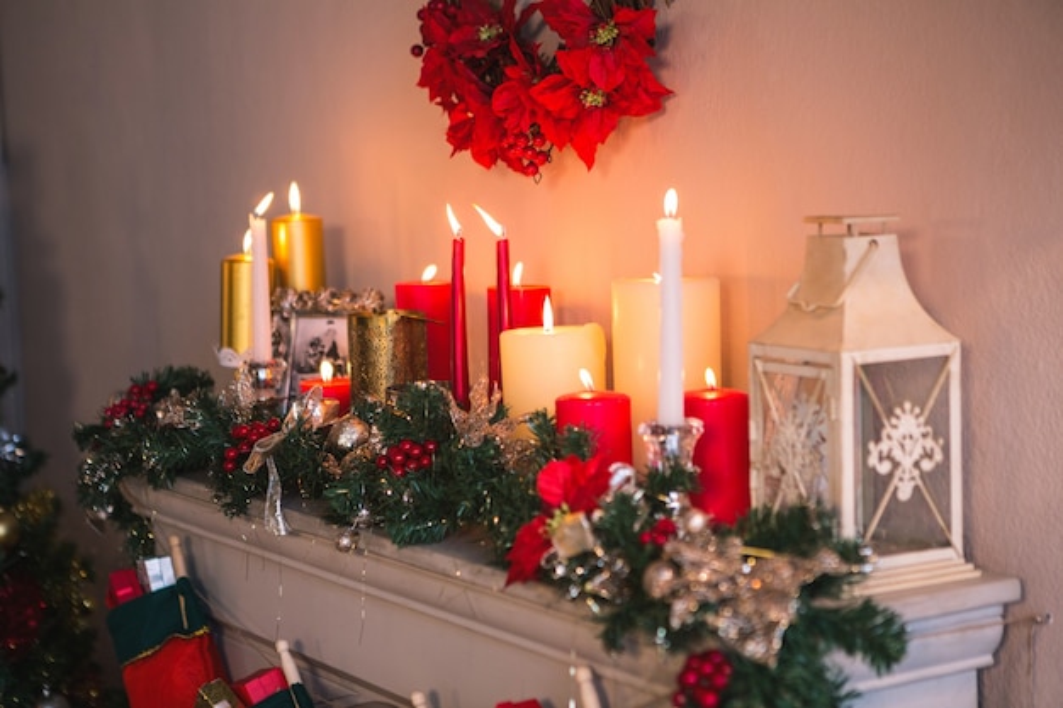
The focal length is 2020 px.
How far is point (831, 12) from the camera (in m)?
2.045
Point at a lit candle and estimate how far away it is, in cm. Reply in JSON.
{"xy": [671, 314], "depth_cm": 194.1}
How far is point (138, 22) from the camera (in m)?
3.359
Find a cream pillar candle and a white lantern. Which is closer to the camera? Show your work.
Cream pillar candle: pixel (547, 362), depth ≈ 221.1 cm
White lantern: pixel (861, 406), depth ≈ 190.2 cm
Comparison: 190.2 < 221.1
Answer: white lantern
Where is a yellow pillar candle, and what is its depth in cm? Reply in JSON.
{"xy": [649, 342], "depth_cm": 216.8}
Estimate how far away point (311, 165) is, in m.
2.924
